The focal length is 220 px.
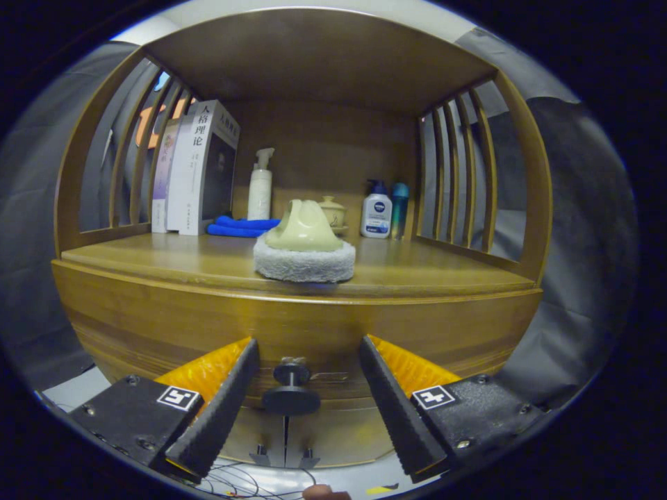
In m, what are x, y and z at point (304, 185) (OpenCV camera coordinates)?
(-0.060, -0.161, 0.463)

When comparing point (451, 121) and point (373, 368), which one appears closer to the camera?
point (373, 368)

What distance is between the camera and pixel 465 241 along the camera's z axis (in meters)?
0.325

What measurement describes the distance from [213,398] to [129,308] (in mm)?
121

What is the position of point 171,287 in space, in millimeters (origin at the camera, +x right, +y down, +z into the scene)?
(-106, 28, 117)

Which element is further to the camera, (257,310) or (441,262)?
(441,262)

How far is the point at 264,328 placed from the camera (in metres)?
0.129

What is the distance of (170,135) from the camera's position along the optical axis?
0.256m

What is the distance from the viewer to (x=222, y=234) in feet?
1.017

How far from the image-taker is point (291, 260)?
0.429 feet

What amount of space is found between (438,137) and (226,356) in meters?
0.518

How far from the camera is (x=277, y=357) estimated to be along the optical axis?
0.438ft

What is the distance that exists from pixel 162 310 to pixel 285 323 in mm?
91

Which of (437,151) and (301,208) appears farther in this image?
(437,151)

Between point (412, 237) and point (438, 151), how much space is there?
0.238 m

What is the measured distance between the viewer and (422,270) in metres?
0.196

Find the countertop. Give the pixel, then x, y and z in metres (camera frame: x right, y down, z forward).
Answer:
(172, 260), at (-0.130, 0.010, 0.148)

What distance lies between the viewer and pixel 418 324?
0.144 m
